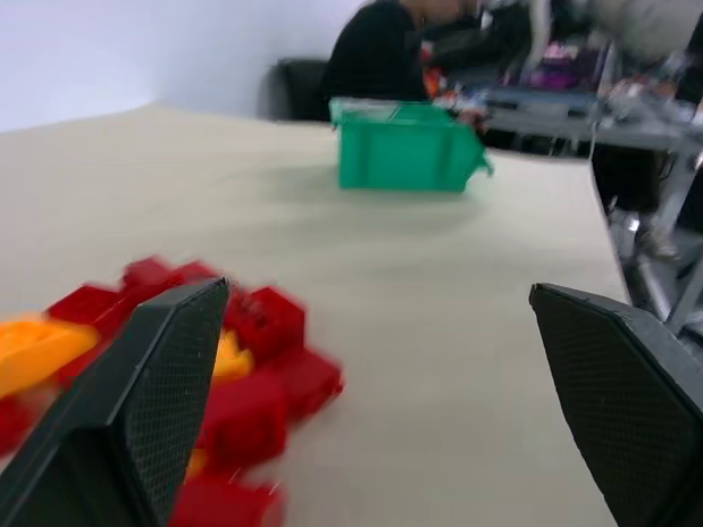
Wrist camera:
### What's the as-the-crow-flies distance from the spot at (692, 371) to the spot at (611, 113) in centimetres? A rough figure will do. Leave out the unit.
132

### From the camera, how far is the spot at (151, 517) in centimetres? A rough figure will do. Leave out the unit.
6

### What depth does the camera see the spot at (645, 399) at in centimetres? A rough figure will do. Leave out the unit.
7

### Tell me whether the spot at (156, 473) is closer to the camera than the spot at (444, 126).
yes

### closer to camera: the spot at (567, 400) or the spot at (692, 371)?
spot at (692, 371)

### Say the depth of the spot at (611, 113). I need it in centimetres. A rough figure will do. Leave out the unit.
115

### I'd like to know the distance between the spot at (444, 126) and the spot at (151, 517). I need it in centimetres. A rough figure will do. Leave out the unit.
42

